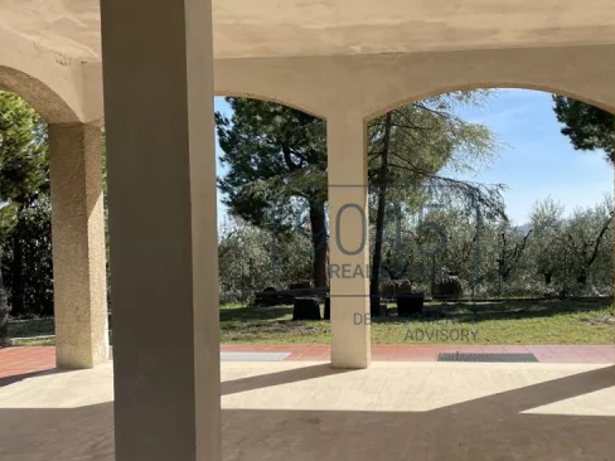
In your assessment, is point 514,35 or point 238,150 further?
point 238,150

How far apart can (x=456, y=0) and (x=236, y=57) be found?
2.77m

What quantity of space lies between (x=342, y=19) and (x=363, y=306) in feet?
9.65

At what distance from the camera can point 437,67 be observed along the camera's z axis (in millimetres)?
6943

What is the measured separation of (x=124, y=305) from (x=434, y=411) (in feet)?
11.1

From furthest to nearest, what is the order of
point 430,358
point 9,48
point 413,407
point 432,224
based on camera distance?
point 432,224 > point 430,358 > point 9,48 > point 413,407

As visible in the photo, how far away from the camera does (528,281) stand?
1396cm

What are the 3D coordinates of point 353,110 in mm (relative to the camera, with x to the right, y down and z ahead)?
(507, -1290, 7155)

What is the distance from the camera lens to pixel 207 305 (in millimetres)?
2888

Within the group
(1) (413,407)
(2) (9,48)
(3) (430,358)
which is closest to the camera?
(1) (413,407)

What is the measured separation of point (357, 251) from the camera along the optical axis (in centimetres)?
710

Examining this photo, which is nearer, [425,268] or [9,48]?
[9,48]

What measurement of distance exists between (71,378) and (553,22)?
19.8 feet

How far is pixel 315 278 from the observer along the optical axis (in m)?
14.3

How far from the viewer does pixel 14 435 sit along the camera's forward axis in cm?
520

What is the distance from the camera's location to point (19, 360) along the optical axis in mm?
8714

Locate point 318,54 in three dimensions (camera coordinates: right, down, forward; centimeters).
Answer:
(13, -188, 719)

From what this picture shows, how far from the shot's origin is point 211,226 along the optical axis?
2943mm

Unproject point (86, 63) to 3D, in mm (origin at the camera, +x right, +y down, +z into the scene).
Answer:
(-2417, -1834, 7700)

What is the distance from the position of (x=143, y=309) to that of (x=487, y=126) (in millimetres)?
10966

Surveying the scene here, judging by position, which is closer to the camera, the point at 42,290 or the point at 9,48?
the point at 9,48

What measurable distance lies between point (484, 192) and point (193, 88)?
11081 millimetres

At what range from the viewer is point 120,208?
281 cm
